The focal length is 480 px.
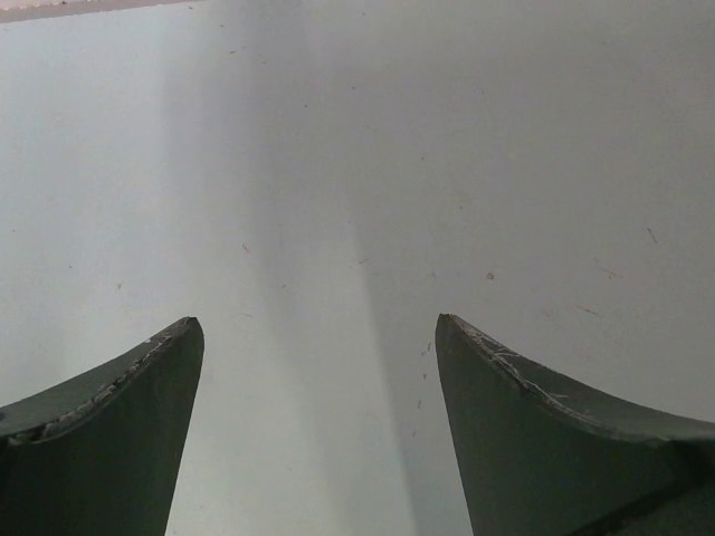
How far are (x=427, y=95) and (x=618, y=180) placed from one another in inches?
5.33

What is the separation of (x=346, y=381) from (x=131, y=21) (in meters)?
0.310

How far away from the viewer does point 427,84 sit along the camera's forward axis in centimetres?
34.0

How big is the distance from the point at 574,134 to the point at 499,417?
0.285 meters

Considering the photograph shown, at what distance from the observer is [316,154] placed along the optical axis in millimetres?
314

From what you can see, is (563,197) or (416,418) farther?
(563,197)

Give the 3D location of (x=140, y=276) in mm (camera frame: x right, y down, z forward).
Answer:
(-129, 5, 276)

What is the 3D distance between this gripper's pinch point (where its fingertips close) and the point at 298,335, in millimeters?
124

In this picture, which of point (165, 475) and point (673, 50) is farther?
point (673, 50)

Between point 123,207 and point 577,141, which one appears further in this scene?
point 577,141

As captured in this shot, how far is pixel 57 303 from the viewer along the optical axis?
267mm

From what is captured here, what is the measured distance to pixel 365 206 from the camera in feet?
0.990

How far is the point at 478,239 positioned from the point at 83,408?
25.3cm

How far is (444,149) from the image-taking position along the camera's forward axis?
32.0 cm

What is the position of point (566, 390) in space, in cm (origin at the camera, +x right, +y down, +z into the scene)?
(3.8, 2.2, 9.0)

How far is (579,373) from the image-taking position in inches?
10.63

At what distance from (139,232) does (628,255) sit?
296mm

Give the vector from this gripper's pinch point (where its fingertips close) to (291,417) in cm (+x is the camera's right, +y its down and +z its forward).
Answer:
(-2.3, 6.0, 10.4)

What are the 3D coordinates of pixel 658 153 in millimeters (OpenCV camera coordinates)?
(196, -75, 327)

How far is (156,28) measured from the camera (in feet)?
1.142

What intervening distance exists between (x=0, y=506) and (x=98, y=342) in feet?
0.750

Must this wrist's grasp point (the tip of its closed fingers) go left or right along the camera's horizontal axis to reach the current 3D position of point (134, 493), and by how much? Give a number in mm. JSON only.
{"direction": "left", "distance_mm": 33}

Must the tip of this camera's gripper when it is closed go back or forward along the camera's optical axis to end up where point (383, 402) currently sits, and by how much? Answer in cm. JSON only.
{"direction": "forward", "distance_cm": 11.0}

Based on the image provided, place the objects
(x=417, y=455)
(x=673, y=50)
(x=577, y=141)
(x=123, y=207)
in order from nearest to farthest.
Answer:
(x=417, y=455)
(x=123, y=207)
(x=577, y=141)
(x=673, y=50)

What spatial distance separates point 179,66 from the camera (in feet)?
1.102

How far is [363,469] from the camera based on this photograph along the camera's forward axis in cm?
24.5

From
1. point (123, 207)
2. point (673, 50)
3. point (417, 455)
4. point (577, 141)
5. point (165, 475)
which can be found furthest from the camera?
point (673, 50)
